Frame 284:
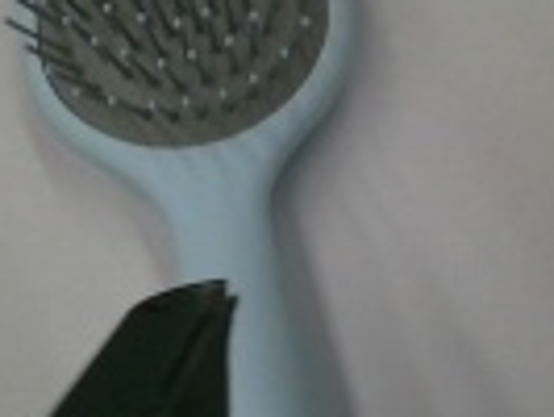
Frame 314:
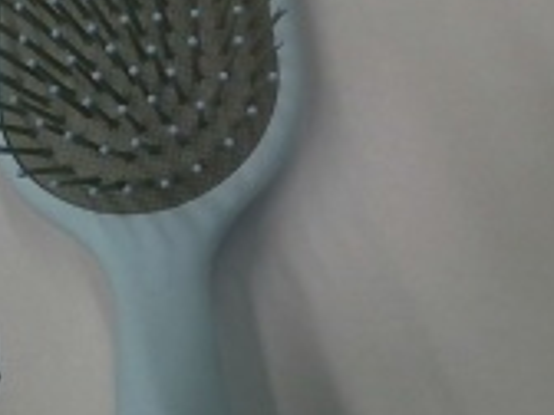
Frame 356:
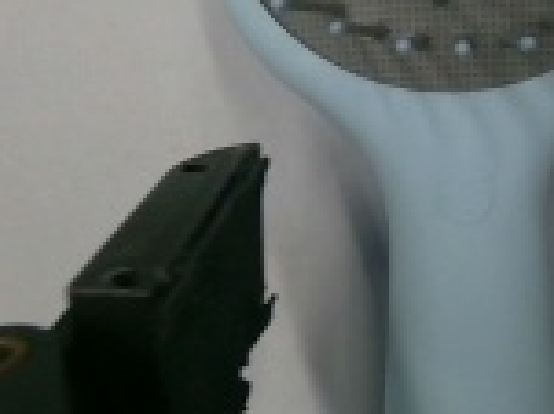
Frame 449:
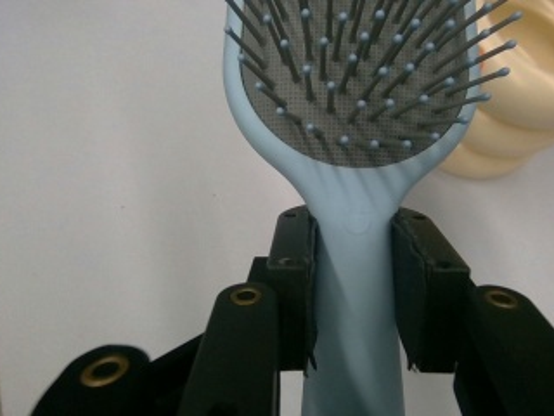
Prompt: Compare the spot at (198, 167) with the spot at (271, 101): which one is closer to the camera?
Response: The spot at (271, 101)

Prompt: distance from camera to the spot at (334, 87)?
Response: Approx. 3.2 inches

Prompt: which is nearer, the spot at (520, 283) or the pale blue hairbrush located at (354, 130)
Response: The pale blue hairbrush located at (354, 130)

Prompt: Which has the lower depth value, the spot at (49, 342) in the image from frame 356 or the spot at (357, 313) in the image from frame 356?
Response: The spot at (49, 342) in the image from frame 356

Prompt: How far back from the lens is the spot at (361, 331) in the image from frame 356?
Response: Approx. 4.7 inches

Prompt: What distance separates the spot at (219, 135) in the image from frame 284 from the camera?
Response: Approx. 7.3 inches

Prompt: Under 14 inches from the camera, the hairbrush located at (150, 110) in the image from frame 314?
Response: Yes

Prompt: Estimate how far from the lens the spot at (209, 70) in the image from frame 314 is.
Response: Approx. 6.0 inches

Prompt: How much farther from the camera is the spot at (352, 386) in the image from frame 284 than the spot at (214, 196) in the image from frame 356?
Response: 4.1 inches

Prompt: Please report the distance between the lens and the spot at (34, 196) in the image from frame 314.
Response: Approx. 5.9 inches

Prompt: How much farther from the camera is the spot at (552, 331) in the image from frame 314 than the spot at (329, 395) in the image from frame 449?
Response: 3.1 inches

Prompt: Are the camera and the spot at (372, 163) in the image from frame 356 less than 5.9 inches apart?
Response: Yes

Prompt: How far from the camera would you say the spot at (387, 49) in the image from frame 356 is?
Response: Approx. 4.0 inches

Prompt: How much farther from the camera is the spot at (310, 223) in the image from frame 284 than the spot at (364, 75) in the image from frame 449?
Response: 4.6 inches

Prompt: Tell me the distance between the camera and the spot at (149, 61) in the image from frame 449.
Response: Approx. 10.8 inches

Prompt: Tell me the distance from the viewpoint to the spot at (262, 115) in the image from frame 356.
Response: Approx. 5.0 inches

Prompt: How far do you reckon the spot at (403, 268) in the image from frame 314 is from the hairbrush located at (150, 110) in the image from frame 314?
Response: Approx. 2.6 inches

